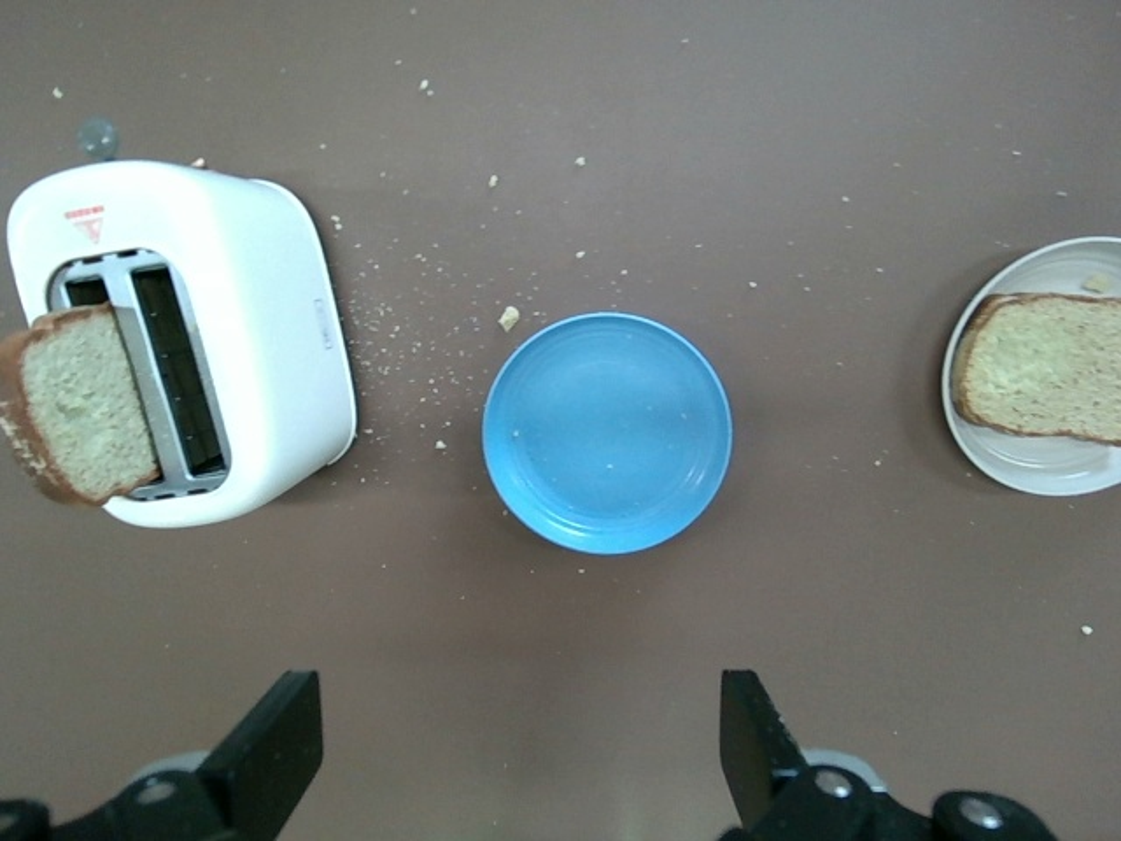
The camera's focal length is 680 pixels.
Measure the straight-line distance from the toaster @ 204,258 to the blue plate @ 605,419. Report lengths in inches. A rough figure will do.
around 12 in

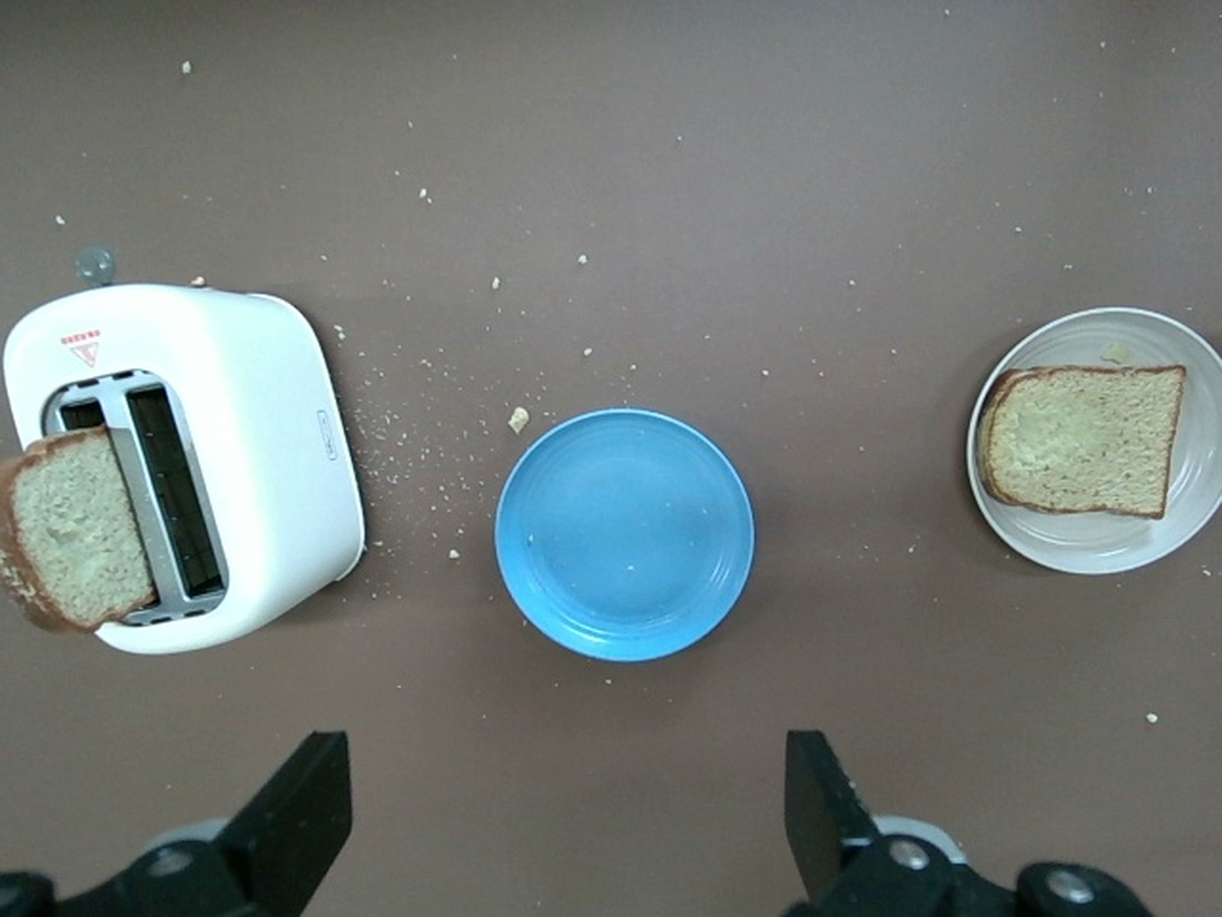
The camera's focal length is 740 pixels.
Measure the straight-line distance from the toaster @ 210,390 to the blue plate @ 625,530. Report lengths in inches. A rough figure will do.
around 12 in

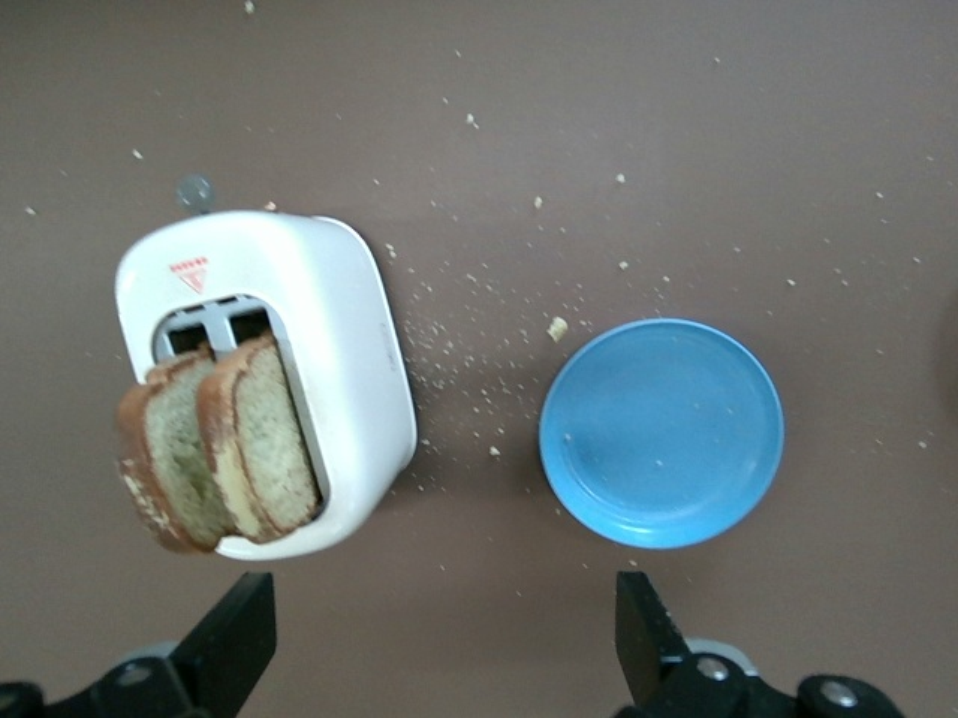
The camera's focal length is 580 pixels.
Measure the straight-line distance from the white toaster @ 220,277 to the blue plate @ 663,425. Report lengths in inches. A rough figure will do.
around 14 in

